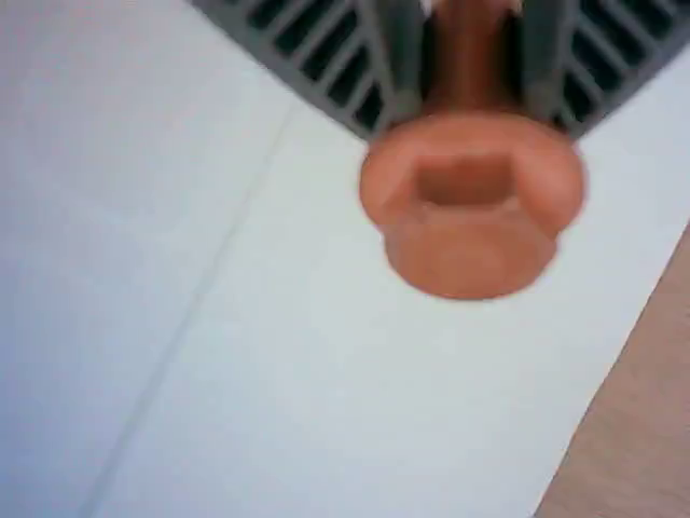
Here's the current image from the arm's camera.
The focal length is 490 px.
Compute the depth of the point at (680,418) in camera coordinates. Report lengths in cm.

about 24.1cm

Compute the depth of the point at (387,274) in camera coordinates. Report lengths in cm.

about 27.1cm

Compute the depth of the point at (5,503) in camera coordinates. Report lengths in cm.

about 27.3cm

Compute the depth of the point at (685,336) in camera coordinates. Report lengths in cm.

about 24.9cm

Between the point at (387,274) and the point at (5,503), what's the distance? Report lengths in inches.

about 9.9in

